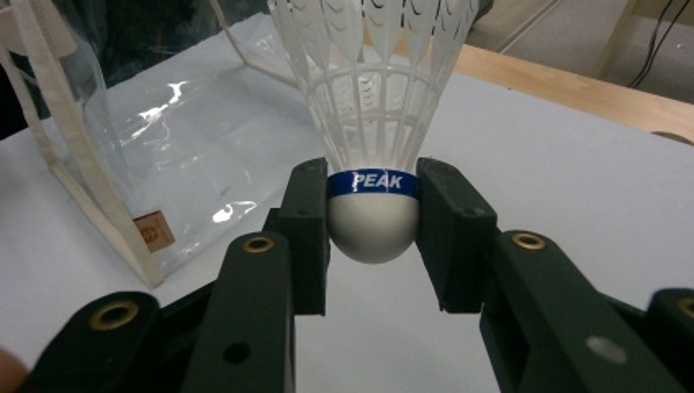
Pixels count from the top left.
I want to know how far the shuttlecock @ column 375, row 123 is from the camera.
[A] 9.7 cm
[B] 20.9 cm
[A]
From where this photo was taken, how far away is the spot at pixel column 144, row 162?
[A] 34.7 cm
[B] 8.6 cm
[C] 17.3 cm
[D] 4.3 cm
[A]
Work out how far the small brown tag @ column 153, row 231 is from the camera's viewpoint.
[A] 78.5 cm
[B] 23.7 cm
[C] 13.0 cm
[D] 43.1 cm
[B]
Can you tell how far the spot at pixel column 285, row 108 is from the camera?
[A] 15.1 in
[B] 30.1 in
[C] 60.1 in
[A]
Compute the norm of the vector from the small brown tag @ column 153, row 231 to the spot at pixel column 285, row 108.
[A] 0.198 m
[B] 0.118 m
[A]
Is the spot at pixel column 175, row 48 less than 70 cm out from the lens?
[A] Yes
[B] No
[A]
